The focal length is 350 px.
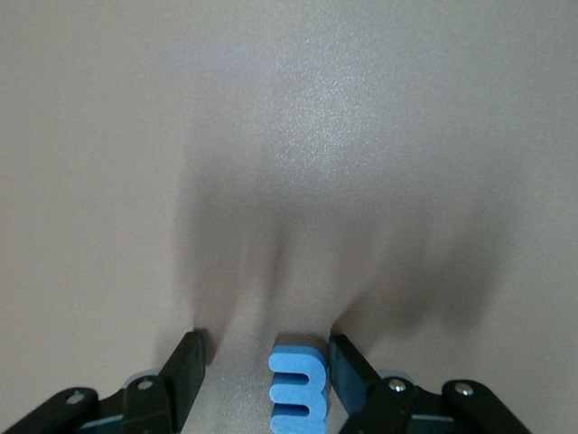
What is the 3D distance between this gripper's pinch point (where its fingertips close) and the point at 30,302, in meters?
0.115

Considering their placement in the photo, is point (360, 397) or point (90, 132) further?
point (90, 132)

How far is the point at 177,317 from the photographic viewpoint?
157 millimetres

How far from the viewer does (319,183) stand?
0.144 meters

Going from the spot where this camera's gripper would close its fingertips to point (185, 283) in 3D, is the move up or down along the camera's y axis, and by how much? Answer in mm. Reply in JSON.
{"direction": "up", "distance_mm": 31}

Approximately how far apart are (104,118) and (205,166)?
51 mm

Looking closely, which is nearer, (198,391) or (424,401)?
(424,401)

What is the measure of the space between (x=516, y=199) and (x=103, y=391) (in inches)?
7.89

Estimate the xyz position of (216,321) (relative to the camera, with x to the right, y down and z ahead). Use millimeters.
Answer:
(-33, 46, 154)

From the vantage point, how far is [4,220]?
16.3 cm

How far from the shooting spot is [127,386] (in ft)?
0.369

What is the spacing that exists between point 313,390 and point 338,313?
33 mm

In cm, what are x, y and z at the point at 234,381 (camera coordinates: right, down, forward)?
(-2.5, 7.3, 15.6)

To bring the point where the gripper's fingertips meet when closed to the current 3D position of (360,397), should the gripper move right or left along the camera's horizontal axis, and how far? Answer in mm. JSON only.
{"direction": "right", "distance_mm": 33}

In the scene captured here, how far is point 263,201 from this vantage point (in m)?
0.147

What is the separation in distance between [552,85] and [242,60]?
12.0cm

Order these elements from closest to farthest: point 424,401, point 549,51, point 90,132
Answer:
point 424,401 < point 549,51 < point 90,132

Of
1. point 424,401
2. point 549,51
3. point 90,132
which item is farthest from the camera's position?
point 90,132

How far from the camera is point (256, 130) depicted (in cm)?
14.5

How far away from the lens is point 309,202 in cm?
14.5

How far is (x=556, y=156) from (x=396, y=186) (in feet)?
0.198

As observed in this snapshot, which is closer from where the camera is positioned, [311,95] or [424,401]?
[424,401]

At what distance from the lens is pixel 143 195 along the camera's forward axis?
6.03 inches

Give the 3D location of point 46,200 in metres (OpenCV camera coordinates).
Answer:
(-0.112, -0.008, 0.159)

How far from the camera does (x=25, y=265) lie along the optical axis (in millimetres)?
164

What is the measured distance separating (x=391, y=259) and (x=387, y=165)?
38mm

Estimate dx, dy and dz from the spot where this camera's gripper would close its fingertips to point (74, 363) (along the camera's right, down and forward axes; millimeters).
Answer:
(-92, 9, 1)
